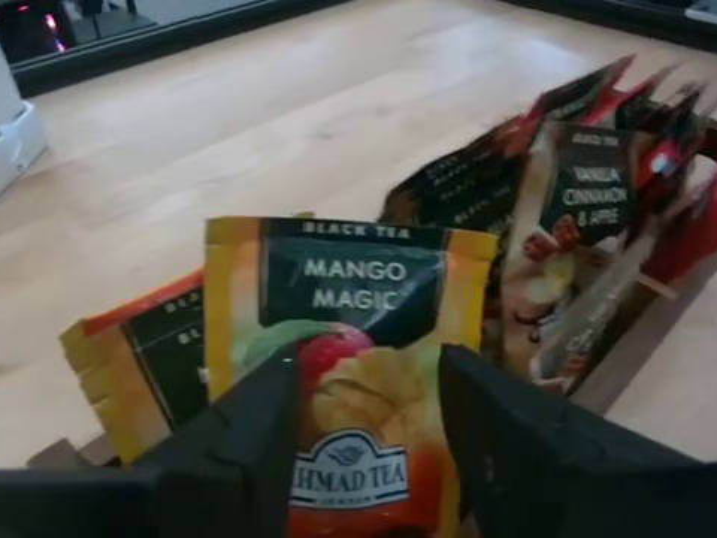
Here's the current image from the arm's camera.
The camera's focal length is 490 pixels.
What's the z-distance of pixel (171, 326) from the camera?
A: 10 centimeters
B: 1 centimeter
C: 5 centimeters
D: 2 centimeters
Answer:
A: 10 centimeters
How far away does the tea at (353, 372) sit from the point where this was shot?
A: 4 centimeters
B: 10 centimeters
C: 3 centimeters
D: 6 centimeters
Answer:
B: 10 centimeters
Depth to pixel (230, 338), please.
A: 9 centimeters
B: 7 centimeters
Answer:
A: 9 centimeters
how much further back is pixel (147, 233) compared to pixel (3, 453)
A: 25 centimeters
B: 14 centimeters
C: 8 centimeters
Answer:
C: 8 centimeters
